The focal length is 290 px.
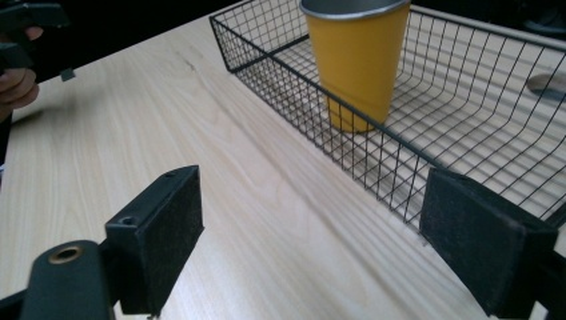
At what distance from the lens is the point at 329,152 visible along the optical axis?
267 millimetres

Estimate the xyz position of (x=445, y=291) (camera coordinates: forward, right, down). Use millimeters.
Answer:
(176, 100, 81)

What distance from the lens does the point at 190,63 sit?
1.486 feet

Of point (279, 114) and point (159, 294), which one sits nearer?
point (159, 294)

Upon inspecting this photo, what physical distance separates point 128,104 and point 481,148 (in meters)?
0.42

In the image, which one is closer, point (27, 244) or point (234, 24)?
point (27, 244)

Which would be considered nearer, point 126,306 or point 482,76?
point 126,306

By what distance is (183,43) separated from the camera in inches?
20.17

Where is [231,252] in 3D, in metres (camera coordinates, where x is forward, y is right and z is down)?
(0.220, -0.039, 0.071)

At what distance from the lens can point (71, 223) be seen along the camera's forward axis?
269mm

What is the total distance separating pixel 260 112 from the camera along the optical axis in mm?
332

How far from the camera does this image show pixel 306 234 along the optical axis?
21.9cm

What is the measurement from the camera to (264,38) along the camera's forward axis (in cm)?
46.6

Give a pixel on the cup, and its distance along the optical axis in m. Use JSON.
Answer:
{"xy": [357, 56], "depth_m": 0.213}

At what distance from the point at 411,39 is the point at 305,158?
0.24 metres

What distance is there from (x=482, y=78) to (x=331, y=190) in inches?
8.31

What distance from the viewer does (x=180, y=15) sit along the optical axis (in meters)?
0.67

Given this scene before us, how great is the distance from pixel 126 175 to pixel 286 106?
0.19 m
